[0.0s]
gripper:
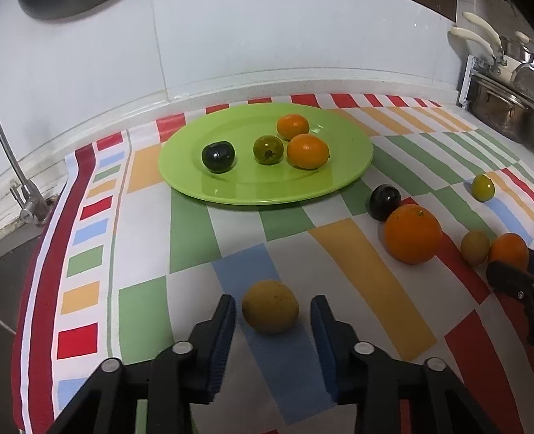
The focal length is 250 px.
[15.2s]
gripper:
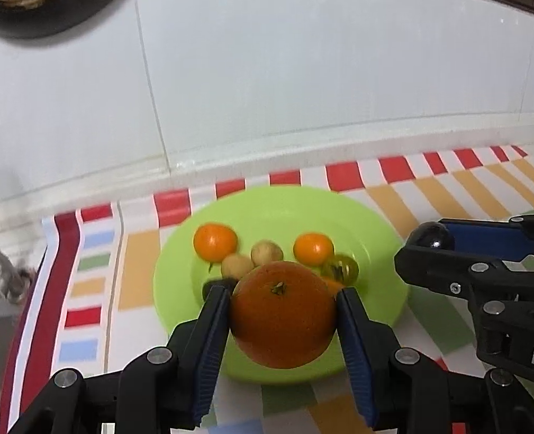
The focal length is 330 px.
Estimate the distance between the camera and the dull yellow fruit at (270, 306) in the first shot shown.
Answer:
~10.9 centimeters
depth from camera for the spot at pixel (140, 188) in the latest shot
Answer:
~35.3 centimeters
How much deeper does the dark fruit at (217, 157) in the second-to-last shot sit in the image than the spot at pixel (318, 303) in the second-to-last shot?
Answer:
~10.7 centimeters
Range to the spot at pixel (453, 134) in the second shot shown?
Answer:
~40.8 centimeters
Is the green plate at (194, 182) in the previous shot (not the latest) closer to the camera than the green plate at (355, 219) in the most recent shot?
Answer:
Yes
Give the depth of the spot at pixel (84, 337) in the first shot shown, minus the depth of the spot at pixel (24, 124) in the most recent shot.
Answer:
-16.6 centimeters
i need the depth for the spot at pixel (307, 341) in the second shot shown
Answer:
~10.3 centimeters
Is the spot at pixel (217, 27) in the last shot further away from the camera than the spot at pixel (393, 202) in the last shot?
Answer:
No
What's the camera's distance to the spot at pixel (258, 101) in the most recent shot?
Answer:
~34.1 centimeters
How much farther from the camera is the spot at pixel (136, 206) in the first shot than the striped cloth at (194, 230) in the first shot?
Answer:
~2.7 centimeters
